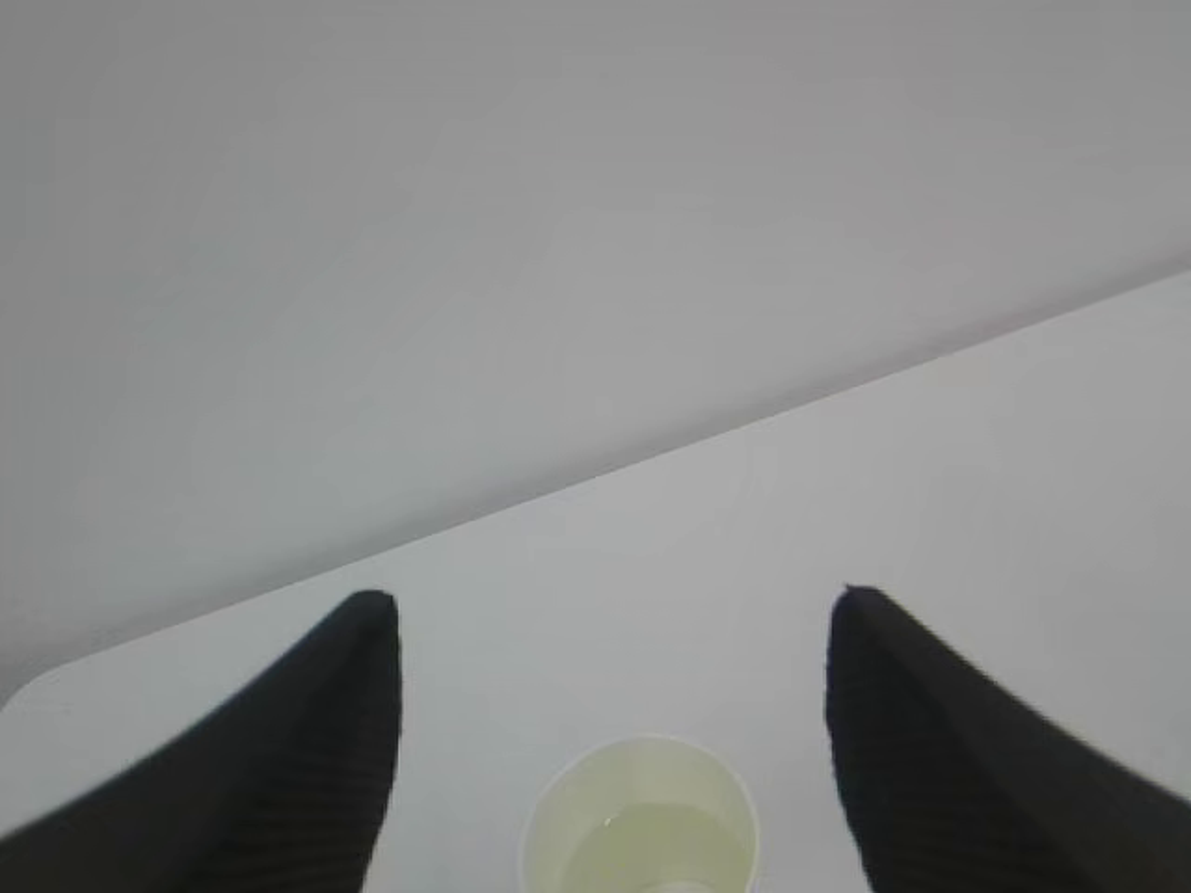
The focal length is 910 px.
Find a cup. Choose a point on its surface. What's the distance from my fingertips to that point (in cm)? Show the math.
Where the fingertips would meet: pixel (613, 657), depth ≈ 12.0 cm
Cup: pixel (646, 813), depth ≈ 31.0 cm
Forward = object depth - fingertip depth = 31.0 - 12.0 = 19.0 cm
Right of the fingertips ≈ 1.5 cm
Down from the fingertips ≈ 10.2 cm
Total distance = √(forward² + right² + down²) = √(19.0² + 1.5² + 10.2²) = 21.6 cm
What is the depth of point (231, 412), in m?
0.510
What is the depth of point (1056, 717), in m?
0.371
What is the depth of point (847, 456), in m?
0.547
